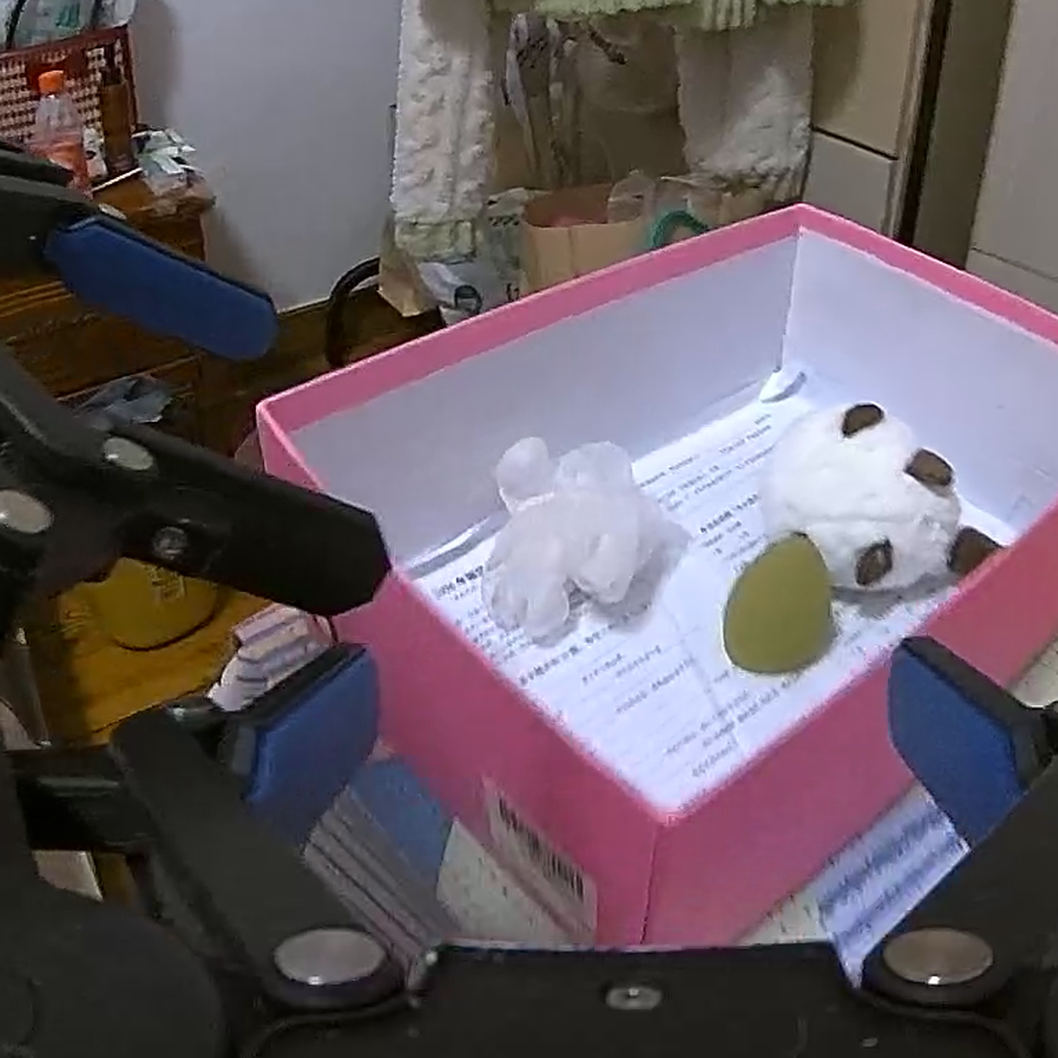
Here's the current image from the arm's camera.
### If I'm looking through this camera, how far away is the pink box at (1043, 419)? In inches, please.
It's about 16.5 inches away.

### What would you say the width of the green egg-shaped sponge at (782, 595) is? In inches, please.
About 1.5 inches, judging by the image.

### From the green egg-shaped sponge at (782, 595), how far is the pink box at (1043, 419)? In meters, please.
Just about 0.145 meters.

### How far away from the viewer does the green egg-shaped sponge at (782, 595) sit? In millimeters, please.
It's about 373 millimeters away.

